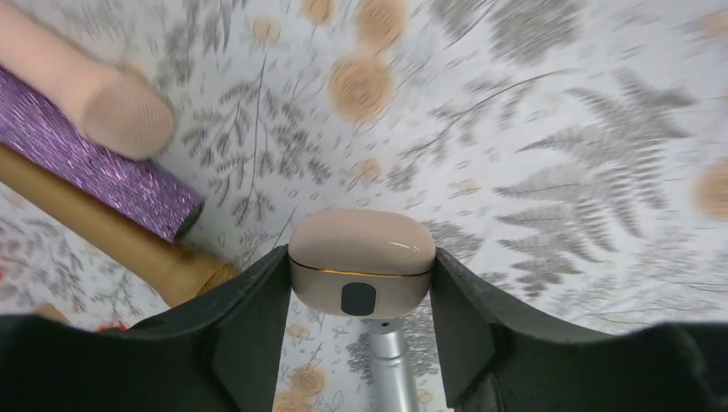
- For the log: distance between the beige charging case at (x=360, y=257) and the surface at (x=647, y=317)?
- approx. 25.0 centimeters
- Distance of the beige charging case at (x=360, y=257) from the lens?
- approx. 12.3 centimeters
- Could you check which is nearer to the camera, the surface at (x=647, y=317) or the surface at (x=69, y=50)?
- the surface at (x=69, y=50)
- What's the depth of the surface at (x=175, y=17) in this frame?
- approx. 23.2 centimeters
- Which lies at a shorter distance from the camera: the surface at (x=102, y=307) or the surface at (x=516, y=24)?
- the surface at (x=516, y=24)
